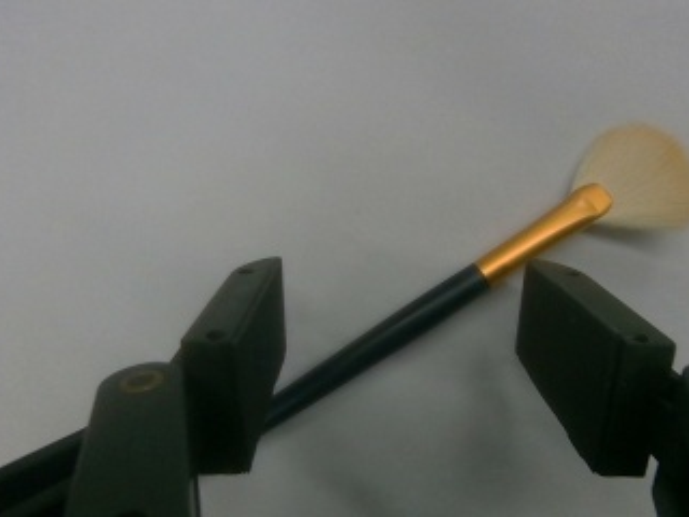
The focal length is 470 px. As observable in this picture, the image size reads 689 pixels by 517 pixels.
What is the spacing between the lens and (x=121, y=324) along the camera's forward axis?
13.2cm

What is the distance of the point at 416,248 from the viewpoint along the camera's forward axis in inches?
4.85

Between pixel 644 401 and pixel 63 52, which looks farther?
pixel 63 52

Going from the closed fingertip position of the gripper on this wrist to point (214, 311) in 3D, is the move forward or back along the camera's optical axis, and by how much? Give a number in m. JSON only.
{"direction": "back", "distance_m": 0.034}

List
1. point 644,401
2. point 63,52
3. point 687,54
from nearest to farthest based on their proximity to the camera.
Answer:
1. point 644,401
2. point 687,54
3. point 63,52

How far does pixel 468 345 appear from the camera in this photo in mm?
120

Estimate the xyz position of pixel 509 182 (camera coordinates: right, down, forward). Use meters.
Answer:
(0.043, -0.020, 0.121)

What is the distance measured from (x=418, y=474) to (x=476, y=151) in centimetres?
8.5

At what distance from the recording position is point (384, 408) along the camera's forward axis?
122 millimetres

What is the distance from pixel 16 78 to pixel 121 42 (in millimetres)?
34

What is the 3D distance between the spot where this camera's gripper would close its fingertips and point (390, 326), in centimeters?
1.2

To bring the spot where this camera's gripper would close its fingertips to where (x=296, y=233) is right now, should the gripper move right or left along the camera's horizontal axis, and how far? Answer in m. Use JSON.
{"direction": "left", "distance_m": 0.025}

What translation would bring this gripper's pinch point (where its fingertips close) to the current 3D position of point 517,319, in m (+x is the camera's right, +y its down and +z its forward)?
(0.032, 0.009, 0.006)

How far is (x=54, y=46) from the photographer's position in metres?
0.140

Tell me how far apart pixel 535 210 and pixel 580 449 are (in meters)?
0.063

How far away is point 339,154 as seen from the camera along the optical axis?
0.127m

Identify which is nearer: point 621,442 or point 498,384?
point 621,442

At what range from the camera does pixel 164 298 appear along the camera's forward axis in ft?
0.430

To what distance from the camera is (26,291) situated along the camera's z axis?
0.447ft

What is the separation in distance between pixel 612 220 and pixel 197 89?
117 millimetres

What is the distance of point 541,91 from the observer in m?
0.122

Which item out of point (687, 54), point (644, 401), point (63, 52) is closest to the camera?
point (644, 401)

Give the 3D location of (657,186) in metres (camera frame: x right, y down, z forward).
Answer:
(0.078, -0.018, 0.114)

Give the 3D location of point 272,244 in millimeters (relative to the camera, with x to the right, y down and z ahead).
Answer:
(-19, -4, 128)

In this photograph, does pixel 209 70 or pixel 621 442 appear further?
pixel 209 70

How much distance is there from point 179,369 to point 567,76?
0.384ft

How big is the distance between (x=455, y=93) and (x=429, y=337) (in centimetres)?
6.5
